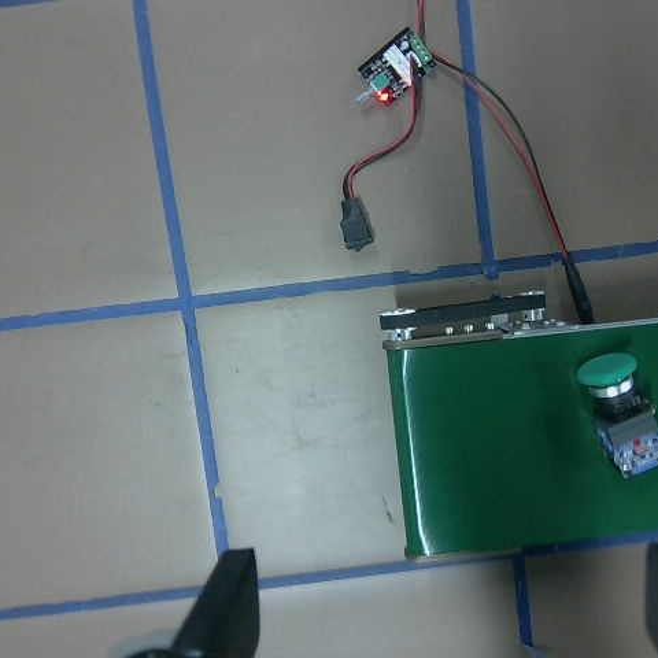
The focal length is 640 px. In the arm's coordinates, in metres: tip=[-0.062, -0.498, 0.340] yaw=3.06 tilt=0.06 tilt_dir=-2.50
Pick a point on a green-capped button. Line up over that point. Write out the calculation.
Green-capped button: at (605, 370)
Where the gripper would land: (401, 385)
Error right in the image ≈ 0.138 m
Error up in the image ≈ 0.008 m
Image right, in the arm's axes = (cos(yaw), sin(yaw)) = (cos(3.06), sin(3.06)) = (-0.997, 0.082)
Image up, in the arm's axes = (-sin(yaw), cos(yaw)) = (-0.082, -0.997)
Move = error right * image right + error up * image up = 0.138 * (-0.997, 0.082) + 0.008 * (-0.082, -0.997) = (-0.138, 0.003) m
Goal = tip + move = (-0.062, -0.498) + (-0.138, 0.003) = (-0.200, -0.495) m
Distance to move = sqrt((-0.138)^2 + 0.003^2) = 0.138 m
Lined up before the move (within 0.02 m)? 0.138 >= 0.02, so no
